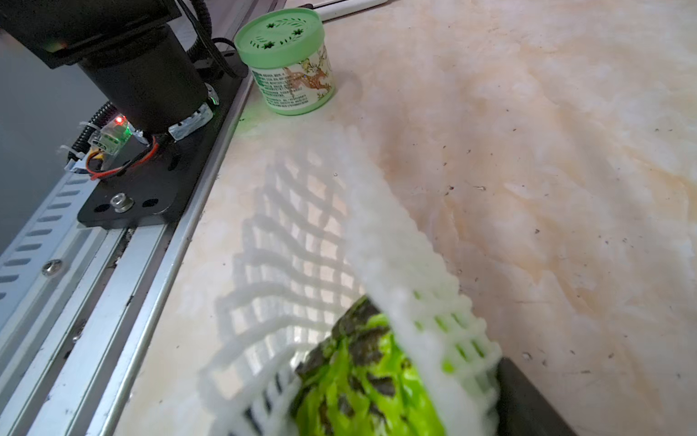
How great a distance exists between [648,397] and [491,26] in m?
0.30

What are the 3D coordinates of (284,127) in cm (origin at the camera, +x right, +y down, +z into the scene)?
(-5.1, -7.0, 25.8)

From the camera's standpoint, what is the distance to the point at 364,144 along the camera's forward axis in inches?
8.88

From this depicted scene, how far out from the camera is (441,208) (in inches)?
7.08

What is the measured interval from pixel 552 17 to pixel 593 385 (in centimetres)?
30.6

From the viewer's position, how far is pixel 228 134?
26.6cm

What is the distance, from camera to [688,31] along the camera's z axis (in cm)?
22.1

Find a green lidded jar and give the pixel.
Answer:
(285,67)

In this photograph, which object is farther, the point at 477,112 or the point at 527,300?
the point at 477,112

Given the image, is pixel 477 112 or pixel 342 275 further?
pixel 477 112

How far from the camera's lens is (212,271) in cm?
19.3

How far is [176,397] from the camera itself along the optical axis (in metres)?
0.16

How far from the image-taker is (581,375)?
11.9cm

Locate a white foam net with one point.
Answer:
(305, 233)

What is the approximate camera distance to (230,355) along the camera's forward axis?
16.2 centimetres

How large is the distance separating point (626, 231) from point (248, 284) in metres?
0.21

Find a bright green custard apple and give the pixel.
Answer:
(360, 395)

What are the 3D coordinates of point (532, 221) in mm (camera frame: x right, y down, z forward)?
(104, 2, 161)

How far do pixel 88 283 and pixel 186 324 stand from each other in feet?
0.26
